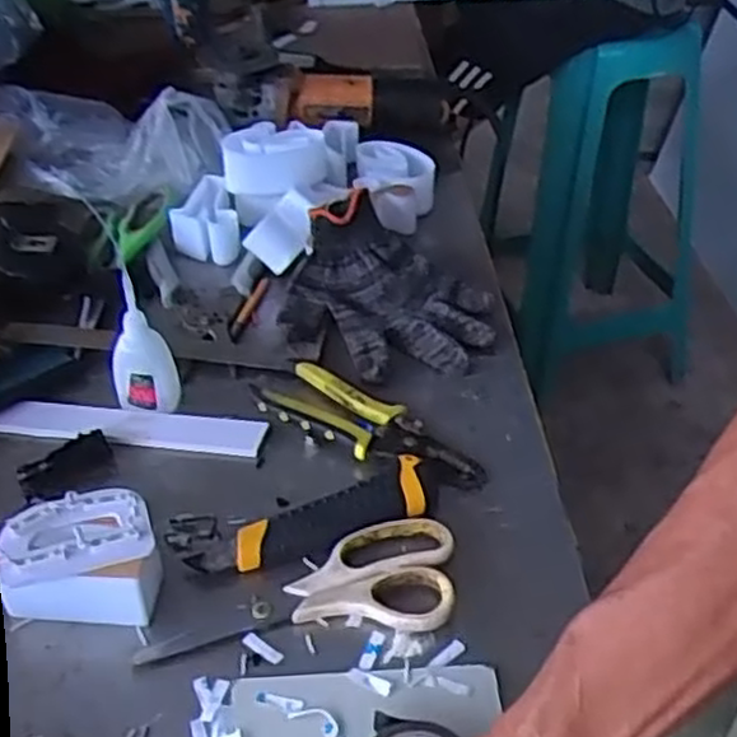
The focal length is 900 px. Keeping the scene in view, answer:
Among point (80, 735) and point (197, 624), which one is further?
point (197, 624)

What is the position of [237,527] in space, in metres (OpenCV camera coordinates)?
(-0.082, 0.099, 0.564)

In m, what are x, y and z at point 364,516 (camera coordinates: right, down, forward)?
(-0.002, 0.092, 0.563)

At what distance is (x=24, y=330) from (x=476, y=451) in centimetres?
36.6

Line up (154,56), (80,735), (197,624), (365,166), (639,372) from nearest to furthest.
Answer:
(80,735)
(197,624)
(365,166)
(154,56)
(639,372)

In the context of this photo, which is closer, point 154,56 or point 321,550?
point 321,550

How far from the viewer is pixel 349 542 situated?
0.545 m

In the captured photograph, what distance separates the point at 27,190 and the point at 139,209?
0.433 feet

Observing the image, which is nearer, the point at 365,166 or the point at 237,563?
the point at 237,563

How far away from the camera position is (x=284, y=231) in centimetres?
76.8

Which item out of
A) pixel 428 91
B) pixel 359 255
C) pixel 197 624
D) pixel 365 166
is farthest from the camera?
pixel 428 91

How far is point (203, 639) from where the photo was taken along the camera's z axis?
1.659 ft

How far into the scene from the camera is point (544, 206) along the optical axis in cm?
174.3

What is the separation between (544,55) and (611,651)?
126.7 cm

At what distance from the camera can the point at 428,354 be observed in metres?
0.702

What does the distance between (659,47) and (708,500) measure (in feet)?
4.361

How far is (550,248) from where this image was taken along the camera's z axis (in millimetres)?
1838

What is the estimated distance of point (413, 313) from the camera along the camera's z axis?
0.738 meters

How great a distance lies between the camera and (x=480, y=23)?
1357 mm

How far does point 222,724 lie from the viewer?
46.4 cm

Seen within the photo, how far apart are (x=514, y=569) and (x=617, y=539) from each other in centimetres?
110.2

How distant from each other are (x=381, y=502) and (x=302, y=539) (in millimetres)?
55

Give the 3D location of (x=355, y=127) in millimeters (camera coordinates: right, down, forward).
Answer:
(-13, -253, 949)
